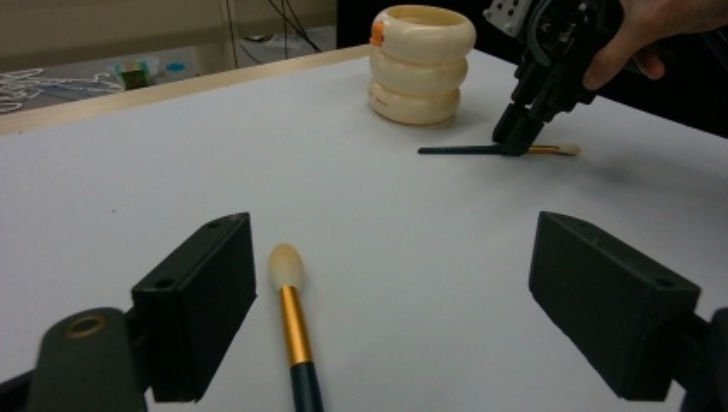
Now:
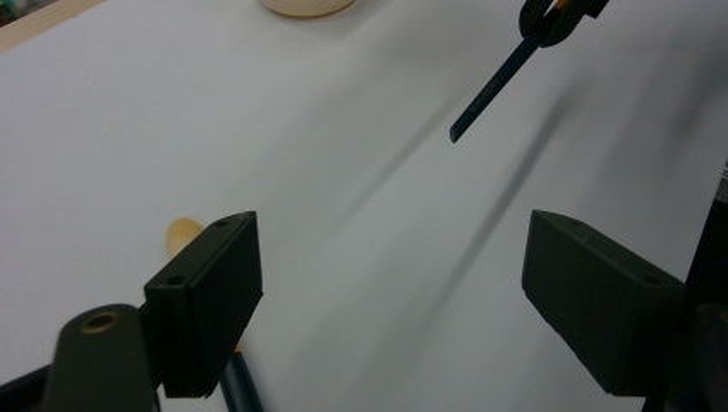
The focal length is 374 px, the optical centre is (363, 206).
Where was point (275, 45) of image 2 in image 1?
[374, 140]
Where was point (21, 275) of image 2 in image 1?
[142, 264]
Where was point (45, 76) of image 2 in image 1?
[192, 126]
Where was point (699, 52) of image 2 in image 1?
out of view
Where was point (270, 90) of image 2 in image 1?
[365, 171]
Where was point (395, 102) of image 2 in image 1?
[470, 201]
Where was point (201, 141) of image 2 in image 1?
[304, 197]
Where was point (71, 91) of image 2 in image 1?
[208, 140]
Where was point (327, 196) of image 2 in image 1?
[404, 262]
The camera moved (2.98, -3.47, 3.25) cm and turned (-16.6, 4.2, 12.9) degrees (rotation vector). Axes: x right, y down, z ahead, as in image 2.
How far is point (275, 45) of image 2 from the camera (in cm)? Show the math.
Match in image 1: (374, 140)
Lens distortion: small
With the camera's turn undone = (374, 140) rotated by (16.6, -4.2, -12.9) degrees = (317, 22)
Disparity in x = 317 - 275 = 42 px
Pixels from centre = 317 - 363 = -46 px
Depth = (focal length * move right - pixels from centre * move ahead) / disparity = (374 * 2.98 - (-46) * 3.25) / 42 = (1114.52 - (-149.5)) / 42 = 1264.02 / 42 = 30.1 cm
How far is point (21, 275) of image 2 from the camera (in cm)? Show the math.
Match in image 1: (142, 264)
Lens distortion: small
With the camera's turn undone = (142, 264) rotated by (16.6, -4.2, -12.9) degrees = (116, 208)
Disparity in x = 116 - 21 = 95 px
Pixels from centre = 116 - 363 = -247 px
Depth = (focal length * move right - pixels from centre * move ahead) / disparity = (374 * 2.98 - (-247) * 3.25) / 95 = (1114.52 - (-802.75)) / 95 = 1917.27 / 95 = 20.2 cm
